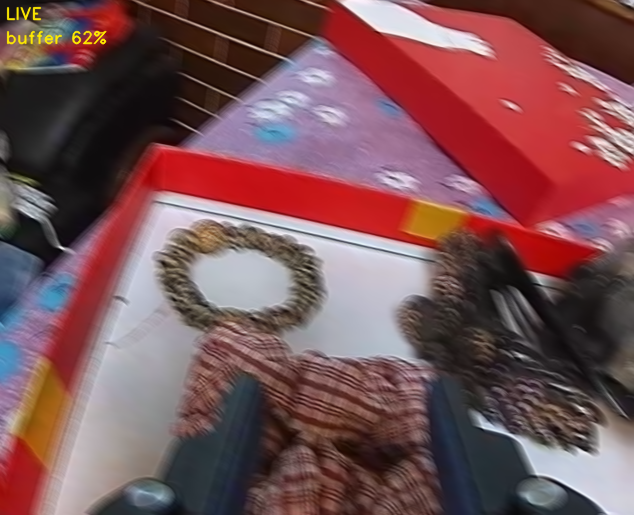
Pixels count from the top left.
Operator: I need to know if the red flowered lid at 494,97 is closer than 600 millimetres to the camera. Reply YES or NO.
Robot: YES
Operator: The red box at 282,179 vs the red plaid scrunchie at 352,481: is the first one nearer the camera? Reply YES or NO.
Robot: NO
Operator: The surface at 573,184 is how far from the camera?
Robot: 294 millimetres
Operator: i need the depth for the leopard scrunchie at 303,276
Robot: 213 millimetres
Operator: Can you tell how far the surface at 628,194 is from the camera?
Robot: 366 millimetres
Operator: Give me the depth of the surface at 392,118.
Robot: 351 millimetres
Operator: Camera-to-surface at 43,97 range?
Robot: 736 millimetres
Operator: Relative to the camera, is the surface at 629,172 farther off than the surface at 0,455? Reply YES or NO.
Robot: YES
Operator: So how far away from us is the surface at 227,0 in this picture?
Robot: 833 millimetres
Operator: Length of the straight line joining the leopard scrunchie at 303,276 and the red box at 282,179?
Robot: 43 millimetres
